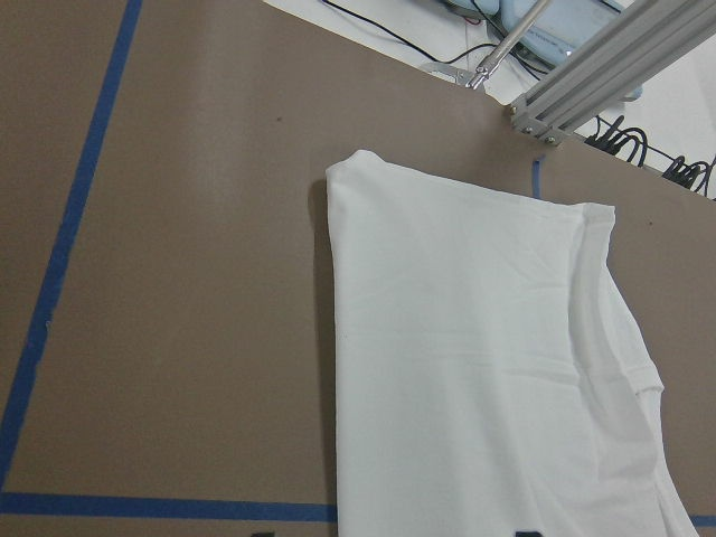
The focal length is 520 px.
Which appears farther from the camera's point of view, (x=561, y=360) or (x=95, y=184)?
(x=561, y=360)

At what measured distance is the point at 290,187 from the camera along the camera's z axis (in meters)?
0.401

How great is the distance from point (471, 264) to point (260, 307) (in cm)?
19.9

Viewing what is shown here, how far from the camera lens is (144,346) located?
0.314 metres

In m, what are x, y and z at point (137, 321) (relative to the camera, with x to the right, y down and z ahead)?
(-0.135, 0.030, 0.316)

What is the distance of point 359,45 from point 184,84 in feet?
0.596

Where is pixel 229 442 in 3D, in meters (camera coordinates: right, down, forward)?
(-0.078, 0.104, 0.317)

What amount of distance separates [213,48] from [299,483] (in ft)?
1.082

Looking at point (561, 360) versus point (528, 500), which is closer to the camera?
point (528, 500)

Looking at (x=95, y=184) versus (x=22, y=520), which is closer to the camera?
(x=22, y=520)

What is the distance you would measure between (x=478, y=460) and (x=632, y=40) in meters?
0.370

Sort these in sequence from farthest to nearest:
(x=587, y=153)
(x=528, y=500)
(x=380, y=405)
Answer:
1. (x=587, y=153)
2. (x=528, y=500)
3. (x=380, y=405)

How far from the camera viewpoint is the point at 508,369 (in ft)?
1.437

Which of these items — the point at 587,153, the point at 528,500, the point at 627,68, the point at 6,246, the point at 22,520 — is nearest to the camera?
the point at 22,520

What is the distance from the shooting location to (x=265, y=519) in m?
0.312

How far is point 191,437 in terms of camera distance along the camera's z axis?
0.309 meters

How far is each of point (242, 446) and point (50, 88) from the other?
264 millimetres

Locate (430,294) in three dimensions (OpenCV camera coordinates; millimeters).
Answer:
(59, 19, 427)

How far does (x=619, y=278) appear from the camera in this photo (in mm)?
552

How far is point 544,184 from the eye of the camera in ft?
1.795

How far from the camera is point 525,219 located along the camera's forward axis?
50.9 centimetres

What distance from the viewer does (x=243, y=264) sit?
361 millimetres
